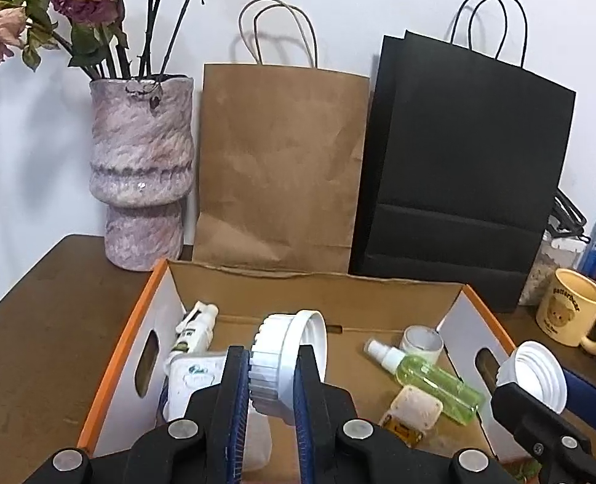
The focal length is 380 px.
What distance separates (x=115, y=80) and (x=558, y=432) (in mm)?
432

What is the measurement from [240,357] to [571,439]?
0.120 metres

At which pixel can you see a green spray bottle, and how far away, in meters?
[432, 379], 0.305 meters

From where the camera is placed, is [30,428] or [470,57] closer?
[30,428]

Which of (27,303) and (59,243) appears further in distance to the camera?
(59,243)

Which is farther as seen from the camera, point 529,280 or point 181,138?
point 529,280

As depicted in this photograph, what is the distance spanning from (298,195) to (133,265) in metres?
0.222

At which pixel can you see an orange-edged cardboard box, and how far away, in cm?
(125, 354), 23.0 cm

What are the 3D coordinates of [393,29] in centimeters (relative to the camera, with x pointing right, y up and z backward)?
(12.9, 27.7, -43.0)

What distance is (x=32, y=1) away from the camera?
0.937 feet

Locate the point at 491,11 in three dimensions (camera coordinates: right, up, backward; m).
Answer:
(0.281, 0.327, -0.414)

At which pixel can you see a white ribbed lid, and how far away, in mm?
[288, 360], 108 mm

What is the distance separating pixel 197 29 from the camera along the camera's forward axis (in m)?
0.422

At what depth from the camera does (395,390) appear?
326 millimetres

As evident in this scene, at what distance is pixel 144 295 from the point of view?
11.33 inches

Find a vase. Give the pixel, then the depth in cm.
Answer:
[143, 176], 38.4 cm

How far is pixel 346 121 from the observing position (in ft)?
1.410

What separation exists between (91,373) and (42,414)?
0.063 m

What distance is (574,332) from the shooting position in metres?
0.407

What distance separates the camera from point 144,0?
1.299 feet

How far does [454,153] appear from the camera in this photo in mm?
398

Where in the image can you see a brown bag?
[278,163]
